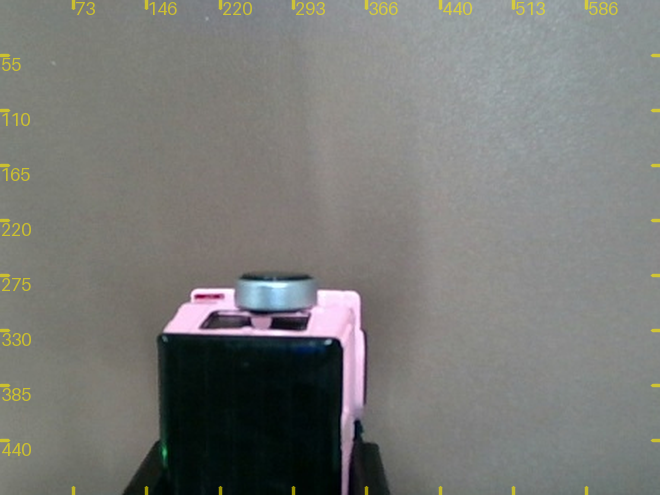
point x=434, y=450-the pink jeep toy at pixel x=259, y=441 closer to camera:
The pink jeep toy at pixel x=259, y=441.
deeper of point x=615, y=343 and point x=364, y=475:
Point x=615, y=343.
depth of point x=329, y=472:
12.3 cm.
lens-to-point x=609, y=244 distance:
16.4 cm.
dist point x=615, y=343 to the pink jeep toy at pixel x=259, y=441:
10.7 cm.
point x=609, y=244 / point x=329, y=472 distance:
10.3 cm.
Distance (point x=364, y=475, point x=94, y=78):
13.9 cm.
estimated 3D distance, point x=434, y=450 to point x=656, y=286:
7.9 cm.
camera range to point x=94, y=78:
17.1 cm.
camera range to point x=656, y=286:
16.3 cm.
